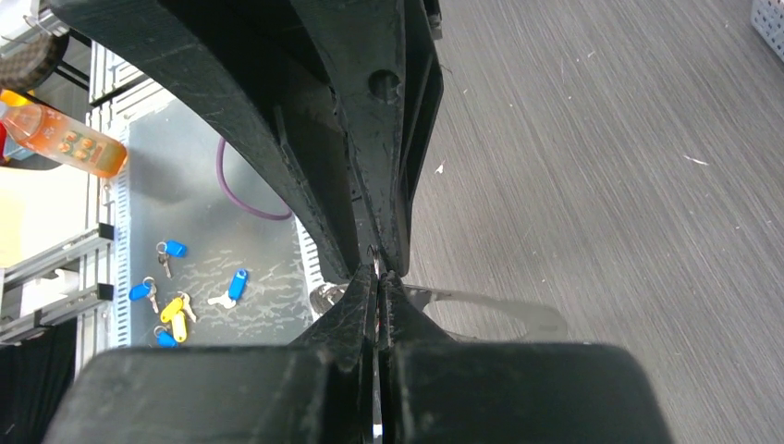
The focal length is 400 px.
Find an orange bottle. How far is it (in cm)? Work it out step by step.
Location: (53, 134)
Edges: (50, 159), (69, 117)
Size in pixels = sqrt((69 - 50)^2 + (159 - 117)^2) = 46 px
Physical size ≈ 7.7 cm
Distance from the camera = focal length * physical size / size in pixels = 400 * 7.7 / 46 = 67.0 cm
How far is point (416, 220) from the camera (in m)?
0.541
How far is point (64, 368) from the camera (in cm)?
74.3
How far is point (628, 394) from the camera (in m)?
0.032
